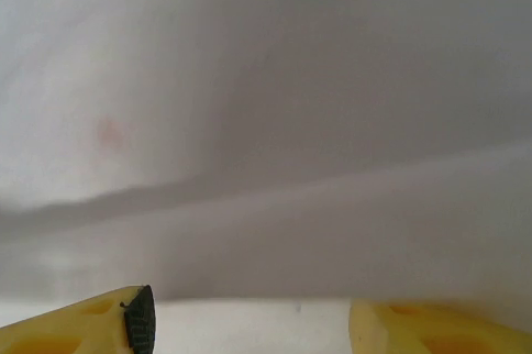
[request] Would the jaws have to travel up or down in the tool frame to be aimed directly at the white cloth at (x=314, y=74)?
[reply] up
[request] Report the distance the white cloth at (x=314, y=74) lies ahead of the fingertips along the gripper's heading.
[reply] 2 cm
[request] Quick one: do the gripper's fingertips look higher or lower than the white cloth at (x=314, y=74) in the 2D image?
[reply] lower
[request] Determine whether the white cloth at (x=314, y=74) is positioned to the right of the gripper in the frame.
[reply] yes
